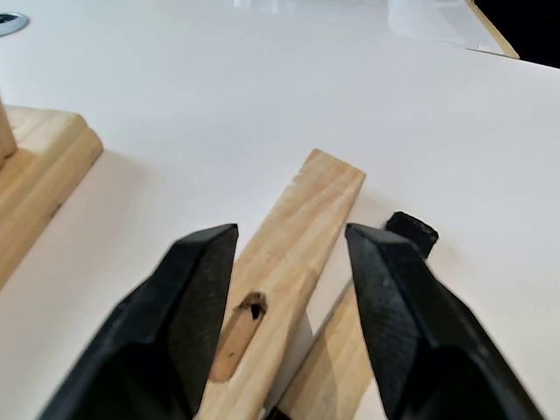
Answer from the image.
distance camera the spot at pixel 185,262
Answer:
6.5 centimetres.
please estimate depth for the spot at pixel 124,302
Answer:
Approximately 5.9 centimetres.
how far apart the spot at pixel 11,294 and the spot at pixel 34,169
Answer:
Close to 6.6 centimetres.
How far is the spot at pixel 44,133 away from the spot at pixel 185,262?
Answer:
roughly 16.0 centimetres
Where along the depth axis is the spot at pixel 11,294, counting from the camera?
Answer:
About 12.6 centimetres.
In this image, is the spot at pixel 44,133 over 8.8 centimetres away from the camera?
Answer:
yes
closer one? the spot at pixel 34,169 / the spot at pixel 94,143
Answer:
The spot at pixel 34,169 is nearer the lens.
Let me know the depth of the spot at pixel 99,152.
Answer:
Its depth is about 17.5 centimetres.
